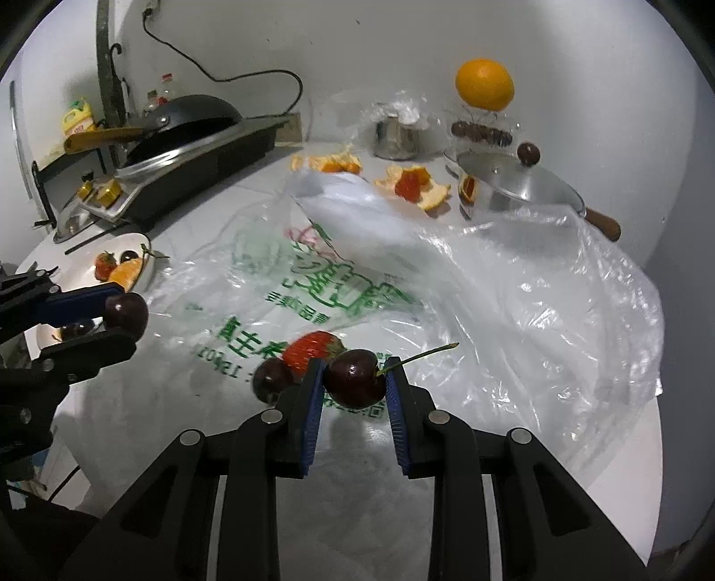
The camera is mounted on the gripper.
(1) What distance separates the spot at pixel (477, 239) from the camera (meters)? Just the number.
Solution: 0.123
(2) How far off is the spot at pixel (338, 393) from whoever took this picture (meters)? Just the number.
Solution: 0.109
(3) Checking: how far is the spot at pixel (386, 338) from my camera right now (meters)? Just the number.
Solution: 0.191
